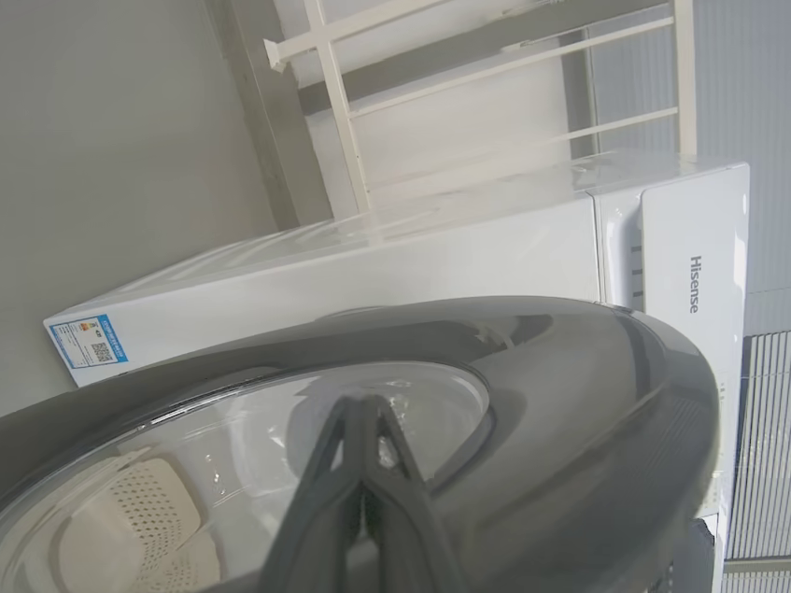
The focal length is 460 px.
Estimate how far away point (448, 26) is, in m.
0.927
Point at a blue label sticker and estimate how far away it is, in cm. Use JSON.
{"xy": [86, 337], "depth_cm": 57.0}
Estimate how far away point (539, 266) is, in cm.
39.3
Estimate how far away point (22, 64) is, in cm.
57.7
